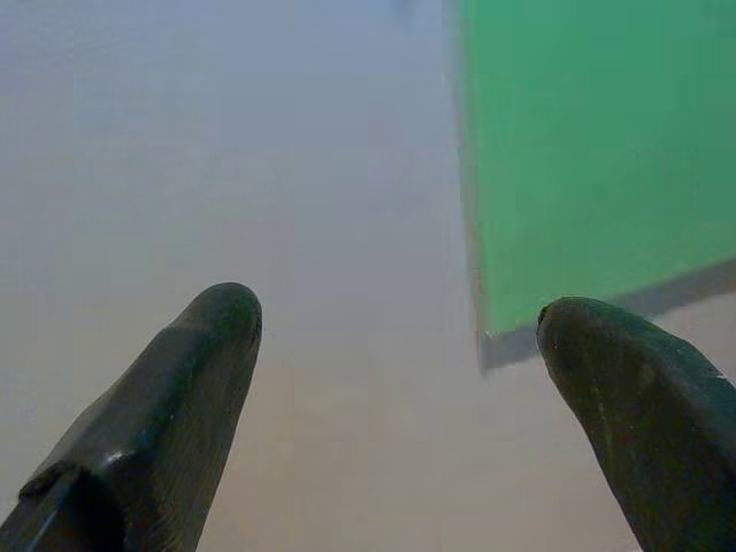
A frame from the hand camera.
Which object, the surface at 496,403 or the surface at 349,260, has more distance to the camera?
The surface at 496,403
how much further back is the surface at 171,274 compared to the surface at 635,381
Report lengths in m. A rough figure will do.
0.18 m
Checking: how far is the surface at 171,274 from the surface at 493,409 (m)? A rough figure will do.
0.27 m
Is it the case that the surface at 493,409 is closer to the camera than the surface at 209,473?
No
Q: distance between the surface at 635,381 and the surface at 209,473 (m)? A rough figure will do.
0.07 m
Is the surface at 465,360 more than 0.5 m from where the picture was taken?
No
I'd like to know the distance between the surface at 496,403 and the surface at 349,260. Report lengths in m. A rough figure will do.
0.19 m
